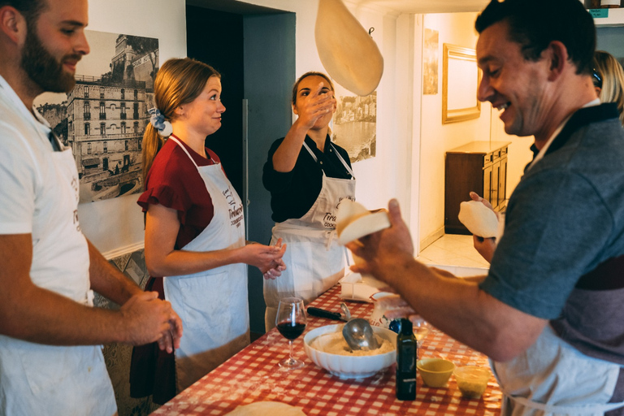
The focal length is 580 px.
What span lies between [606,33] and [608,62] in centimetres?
217

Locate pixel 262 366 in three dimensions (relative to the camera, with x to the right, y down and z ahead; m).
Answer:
(-0.14, 0.46, 1.68)

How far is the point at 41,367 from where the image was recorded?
1.32 metres

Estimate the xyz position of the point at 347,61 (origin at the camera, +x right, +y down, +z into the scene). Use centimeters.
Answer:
(12, -48, 191)

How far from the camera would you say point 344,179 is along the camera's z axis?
2.88m

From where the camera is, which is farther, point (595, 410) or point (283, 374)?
point (283, 374)

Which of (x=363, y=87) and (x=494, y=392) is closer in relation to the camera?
(x=494, y=392)

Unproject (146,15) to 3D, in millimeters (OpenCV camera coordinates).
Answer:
(-748, -869, 2623)

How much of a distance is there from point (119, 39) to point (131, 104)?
28cm

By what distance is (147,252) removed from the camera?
81.3 inches

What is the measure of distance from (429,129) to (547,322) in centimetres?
574

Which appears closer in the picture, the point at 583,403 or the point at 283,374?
the point at 583,403

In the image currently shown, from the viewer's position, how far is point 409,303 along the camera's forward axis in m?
1.09

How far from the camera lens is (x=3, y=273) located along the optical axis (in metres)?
1.13

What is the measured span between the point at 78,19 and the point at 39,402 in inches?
34.8

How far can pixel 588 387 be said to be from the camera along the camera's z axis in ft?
3.70

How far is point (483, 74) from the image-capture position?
1194mm

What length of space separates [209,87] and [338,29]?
25.9 inches

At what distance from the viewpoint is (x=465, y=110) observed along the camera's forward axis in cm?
831

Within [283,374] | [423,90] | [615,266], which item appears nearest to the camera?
[615,266]

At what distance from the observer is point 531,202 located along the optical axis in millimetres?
966

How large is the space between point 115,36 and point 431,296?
1.94 m

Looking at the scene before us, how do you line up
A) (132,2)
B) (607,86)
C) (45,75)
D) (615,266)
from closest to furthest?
(615,266)
(45,75)
(607,86)
(132,2)
